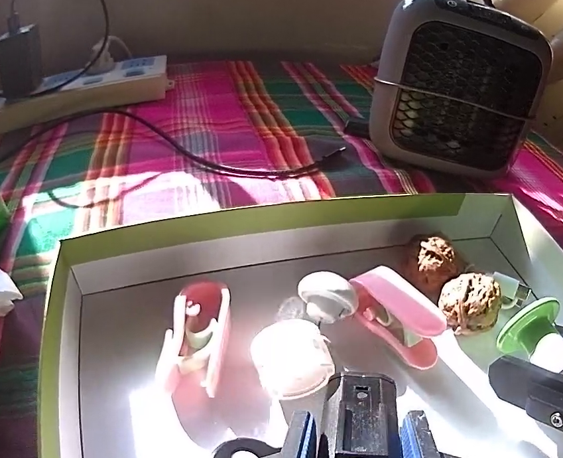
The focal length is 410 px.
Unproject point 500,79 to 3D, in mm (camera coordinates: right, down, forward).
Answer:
(140, -109, 237)

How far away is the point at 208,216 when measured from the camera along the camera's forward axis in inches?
6.91

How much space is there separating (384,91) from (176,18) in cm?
34.4

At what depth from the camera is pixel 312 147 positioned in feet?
0.985

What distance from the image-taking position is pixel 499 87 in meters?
0.240

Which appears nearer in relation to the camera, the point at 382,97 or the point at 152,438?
the point at 152,438

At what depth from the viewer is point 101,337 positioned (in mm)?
161

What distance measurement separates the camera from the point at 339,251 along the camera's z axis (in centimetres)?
20.7

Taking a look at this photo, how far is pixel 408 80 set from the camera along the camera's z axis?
254 mm

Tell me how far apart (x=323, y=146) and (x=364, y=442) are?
23.7 cm

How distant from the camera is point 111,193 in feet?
0.794

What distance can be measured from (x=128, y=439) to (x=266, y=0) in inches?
20.48

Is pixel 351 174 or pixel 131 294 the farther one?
pixel 351 174

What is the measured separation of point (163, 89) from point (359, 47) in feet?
1.025

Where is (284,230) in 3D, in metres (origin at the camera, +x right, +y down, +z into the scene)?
(0.001, 0.001, 0.190)

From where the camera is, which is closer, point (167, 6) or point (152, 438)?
point (152, 438)

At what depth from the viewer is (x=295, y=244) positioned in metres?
0.196

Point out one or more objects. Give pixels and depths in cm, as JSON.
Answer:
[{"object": "white tray", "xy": [59, 331], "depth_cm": 13.5}]
